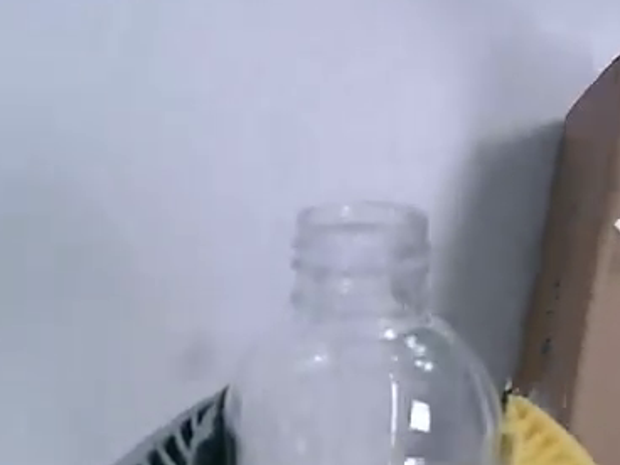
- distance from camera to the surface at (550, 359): 23.3 cm
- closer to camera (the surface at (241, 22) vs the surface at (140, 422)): the surface at (140, 422)
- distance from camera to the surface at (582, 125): 26.2 cm
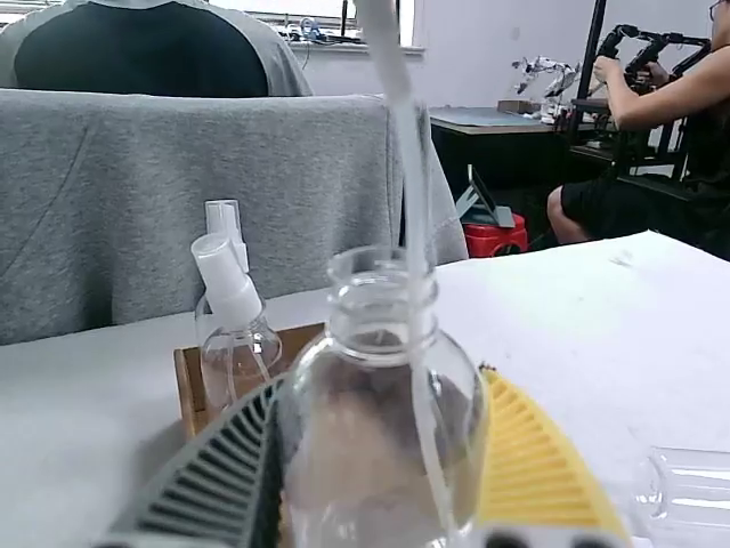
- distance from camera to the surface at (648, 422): 39.2 cm
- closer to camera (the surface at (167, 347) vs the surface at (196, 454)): the surface at (196, 454)
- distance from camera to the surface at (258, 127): 51.3 cm
